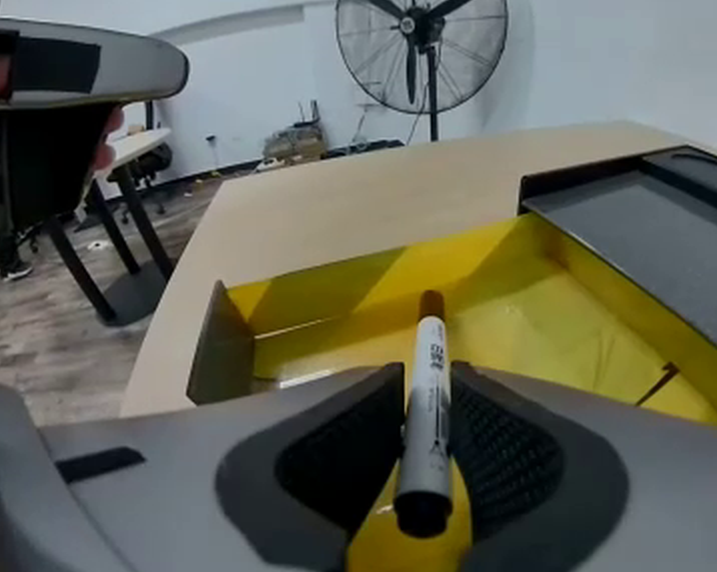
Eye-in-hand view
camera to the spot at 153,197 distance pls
265.8 cm
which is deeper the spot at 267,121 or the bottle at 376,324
no bottle visible
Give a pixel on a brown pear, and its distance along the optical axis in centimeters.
no brown pear in this image
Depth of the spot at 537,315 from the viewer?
17.2 cm
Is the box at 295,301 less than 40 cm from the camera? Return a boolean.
true
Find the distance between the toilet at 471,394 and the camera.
not found
